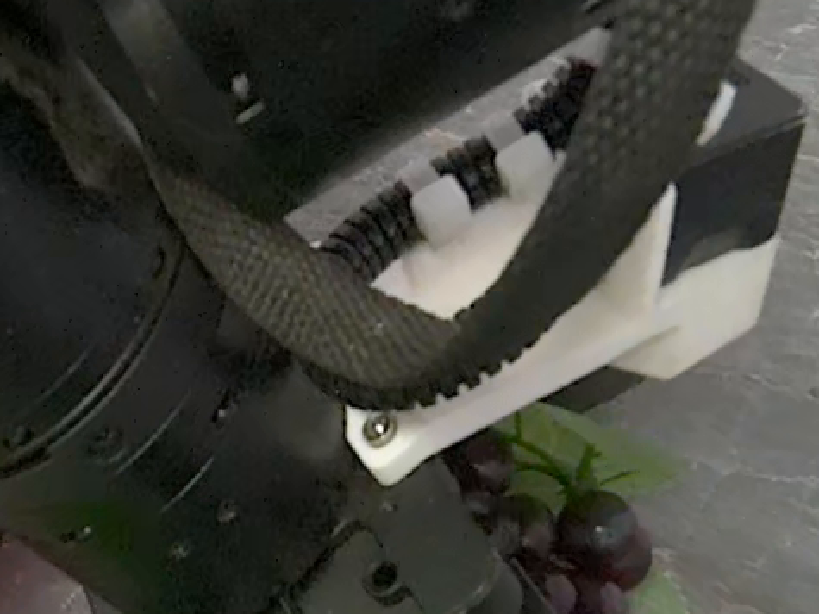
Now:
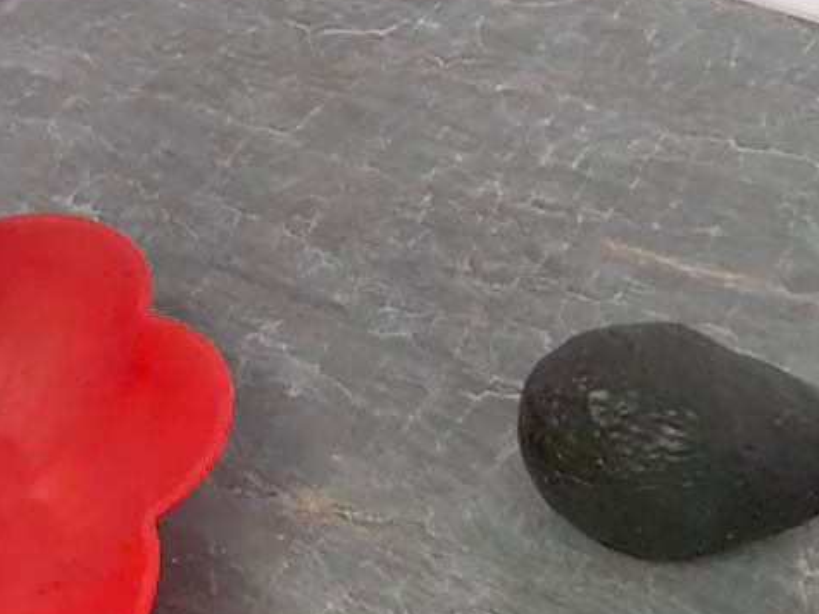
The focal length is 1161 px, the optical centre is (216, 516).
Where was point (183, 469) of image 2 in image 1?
out of view
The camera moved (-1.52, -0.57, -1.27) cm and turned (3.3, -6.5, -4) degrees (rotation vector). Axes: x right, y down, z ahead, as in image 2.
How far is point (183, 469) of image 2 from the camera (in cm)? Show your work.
Same point in image 1: out of view, so can't triangulate
Depth ≈ 32.7 cm
